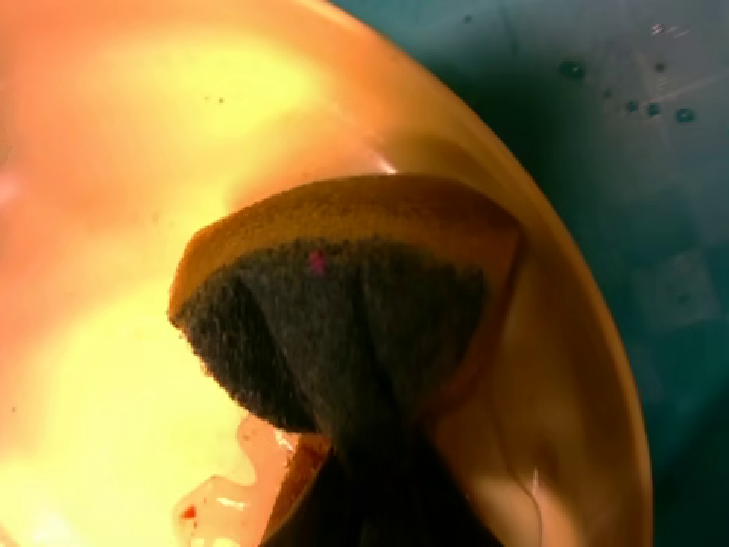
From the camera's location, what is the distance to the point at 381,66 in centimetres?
8.2

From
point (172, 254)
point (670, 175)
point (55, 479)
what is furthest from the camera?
point (55, 479)

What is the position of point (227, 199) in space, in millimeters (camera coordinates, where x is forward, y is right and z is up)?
(99, -27, 15)

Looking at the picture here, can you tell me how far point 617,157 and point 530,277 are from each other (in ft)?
0.080

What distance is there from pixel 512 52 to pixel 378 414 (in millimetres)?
62

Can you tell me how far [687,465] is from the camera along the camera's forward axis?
0.088m

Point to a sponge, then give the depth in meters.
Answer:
[340, 289], 0.074 meters

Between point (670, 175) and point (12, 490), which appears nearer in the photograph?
point (670, 175)

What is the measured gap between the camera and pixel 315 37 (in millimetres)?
82

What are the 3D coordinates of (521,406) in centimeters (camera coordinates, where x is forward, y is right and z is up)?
(9.2, 3.0, -2.5)

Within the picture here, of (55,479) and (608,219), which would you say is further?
(55,479)

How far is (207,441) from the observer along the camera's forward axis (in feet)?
0.387

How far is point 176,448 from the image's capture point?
121mm

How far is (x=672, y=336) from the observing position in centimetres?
8.4

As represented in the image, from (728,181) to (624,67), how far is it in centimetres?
2.5

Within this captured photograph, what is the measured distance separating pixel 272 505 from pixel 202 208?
0.231 feet

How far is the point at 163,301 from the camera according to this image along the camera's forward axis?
0.361ft

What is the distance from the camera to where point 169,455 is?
122 mm

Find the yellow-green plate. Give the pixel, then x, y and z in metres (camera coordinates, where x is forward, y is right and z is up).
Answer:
[81,228], at (0.110, -0.062, 0.010)
